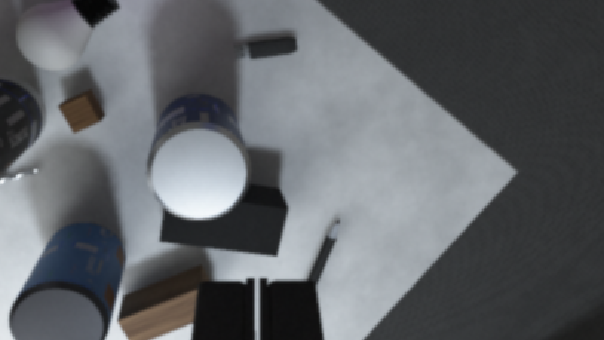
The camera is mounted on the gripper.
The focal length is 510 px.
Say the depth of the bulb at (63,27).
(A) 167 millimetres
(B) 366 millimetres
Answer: B
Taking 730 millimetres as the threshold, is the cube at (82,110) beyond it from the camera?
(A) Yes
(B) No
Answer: B
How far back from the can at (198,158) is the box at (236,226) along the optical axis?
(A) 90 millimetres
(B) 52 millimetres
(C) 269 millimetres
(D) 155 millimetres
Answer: A
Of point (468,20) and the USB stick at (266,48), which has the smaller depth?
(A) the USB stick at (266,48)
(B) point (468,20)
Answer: A
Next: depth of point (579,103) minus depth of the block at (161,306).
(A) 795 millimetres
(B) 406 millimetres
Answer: A
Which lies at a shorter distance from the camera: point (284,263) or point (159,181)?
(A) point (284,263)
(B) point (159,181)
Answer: B
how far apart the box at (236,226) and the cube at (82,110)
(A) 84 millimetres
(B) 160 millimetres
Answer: B
